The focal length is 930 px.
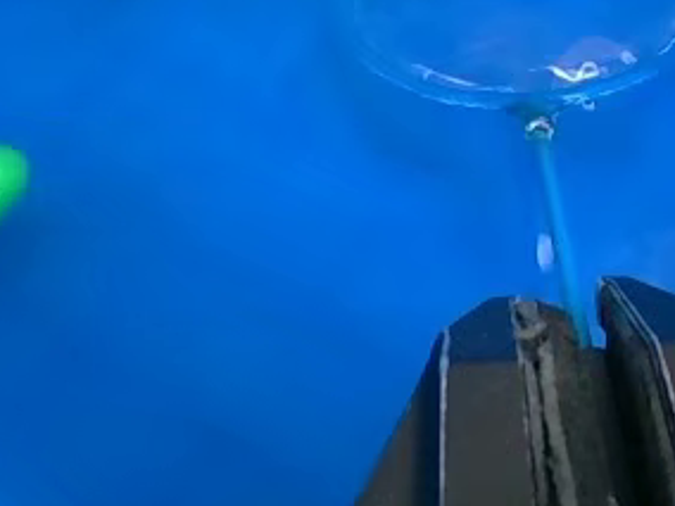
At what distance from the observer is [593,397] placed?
73mm

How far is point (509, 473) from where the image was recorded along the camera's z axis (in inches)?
2.43

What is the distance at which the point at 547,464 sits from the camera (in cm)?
6.5

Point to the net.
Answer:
(519,13)

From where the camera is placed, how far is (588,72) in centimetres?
16.4

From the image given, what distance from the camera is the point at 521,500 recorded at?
60 millimetres
